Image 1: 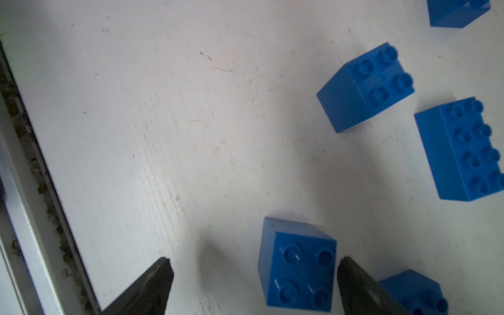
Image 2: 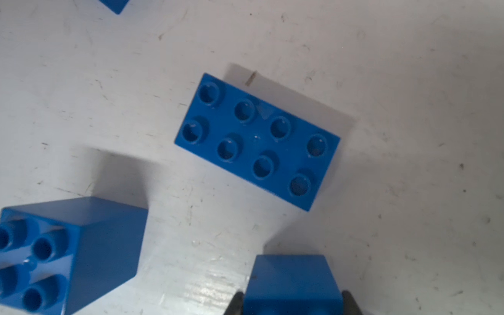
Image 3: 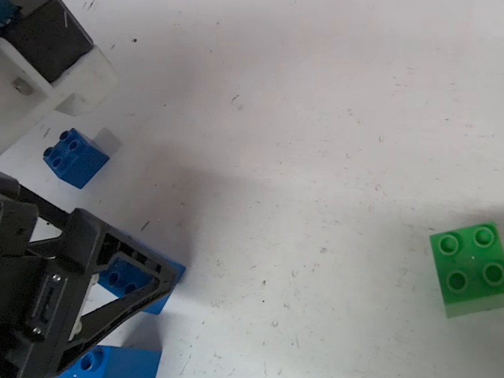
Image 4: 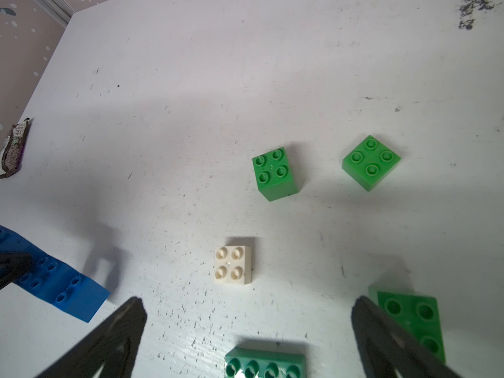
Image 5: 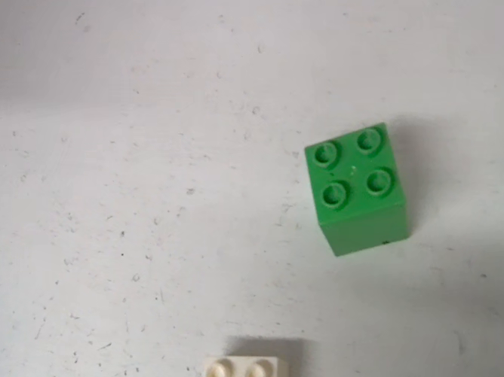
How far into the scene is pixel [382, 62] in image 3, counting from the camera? 270 millimeters.
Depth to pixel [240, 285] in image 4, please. 211 millimeters.
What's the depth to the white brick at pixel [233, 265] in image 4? 198 millimeters.
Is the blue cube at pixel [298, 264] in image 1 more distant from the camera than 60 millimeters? Yes.
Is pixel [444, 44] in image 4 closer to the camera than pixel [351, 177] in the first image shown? No.
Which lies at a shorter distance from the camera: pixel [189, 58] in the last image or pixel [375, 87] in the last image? Pixel [375, 87] in the last image.
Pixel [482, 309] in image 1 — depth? 135 millimeters.
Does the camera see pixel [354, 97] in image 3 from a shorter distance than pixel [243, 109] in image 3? Yes.
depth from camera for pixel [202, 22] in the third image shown 383 millimeters.
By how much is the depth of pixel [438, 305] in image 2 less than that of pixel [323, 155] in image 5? 93 millimeters.
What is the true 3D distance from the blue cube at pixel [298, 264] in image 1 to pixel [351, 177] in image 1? 77 millimeters.
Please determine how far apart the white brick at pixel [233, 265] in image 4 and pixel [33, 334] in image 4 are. 313 millimeters.
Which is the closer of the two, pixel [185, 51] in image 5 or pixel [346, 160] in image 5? Pixel [346, 160] in image 5.
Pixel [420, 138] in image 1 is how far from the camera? 146 millimeters.
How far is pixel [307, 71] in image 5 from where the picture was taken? 263 millimeters.
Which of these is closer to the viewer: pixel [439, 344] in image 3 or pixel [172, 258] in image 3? Pixel [439, 344] in image 3.
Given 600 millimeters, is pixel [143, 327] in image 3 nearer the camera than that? Yes.
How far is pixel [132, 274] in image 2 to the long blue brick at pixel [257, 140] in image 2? 89 millimeters.
